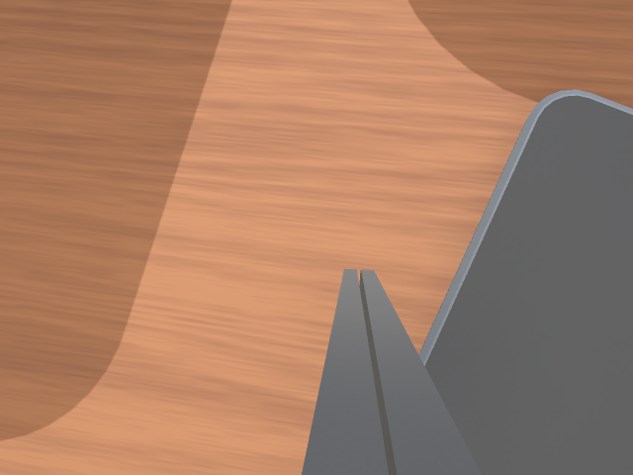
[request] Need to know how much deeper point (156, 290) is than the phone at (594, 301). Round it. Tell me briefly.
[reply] How much farther point (156, 290) is than the phone at (594, 301) from the camera: 2cm.
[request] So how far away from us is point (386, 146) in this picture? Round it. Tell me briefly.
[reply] The estimated depth of point (386, 146) from the camera is 16cm.
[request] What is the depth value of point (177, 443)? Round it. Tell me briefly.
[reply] The camera is separated from point (177, 443) by 16cm.
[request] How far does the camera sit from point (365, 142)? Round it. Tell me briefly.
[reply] Point (365, 142) appears at a camera distance of 16cm.
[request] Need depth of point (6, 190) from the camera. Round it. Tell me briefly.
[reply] From the viewpoint of this photo, point (6, 190) is 17cm away.
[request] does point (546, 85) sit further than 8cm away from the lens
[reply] Yep.
